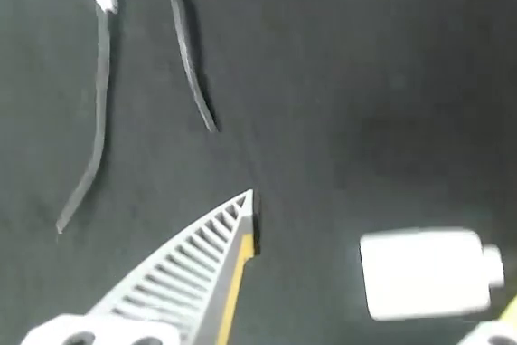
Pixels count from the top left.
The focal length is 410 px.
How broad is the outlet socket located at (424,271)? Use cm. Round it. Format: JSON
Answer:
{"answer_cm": 4}
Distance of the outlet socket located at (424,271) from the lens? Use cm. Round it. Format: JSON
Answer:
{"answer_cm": 19}
